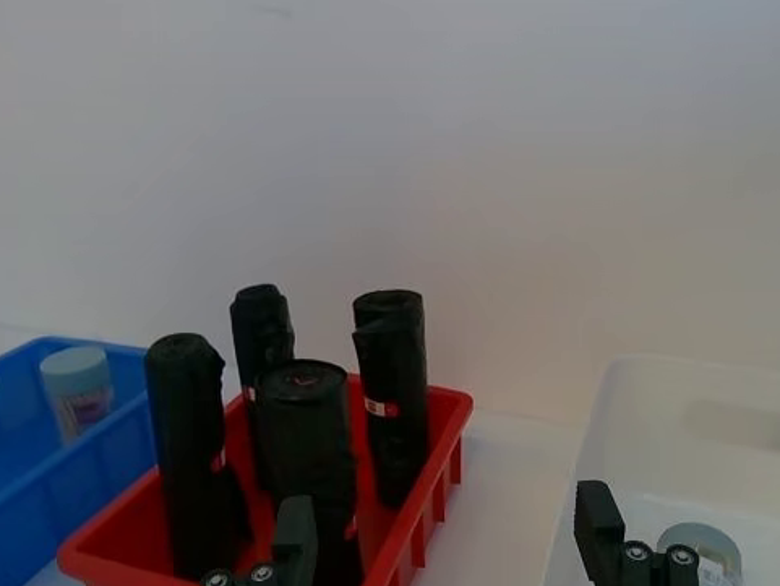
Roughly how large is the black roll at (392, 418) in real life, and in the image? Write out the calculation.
True size ~ 15.8 cm
Edges: (387, 290), (397, 506)
Size in pixels = sqrt((397 - 387)**2 + (506 - 290)**2) = 216 px
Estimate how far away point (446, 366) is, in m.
0.607
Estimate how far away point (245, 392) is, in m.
0.461
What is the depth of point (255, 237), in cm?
62.4
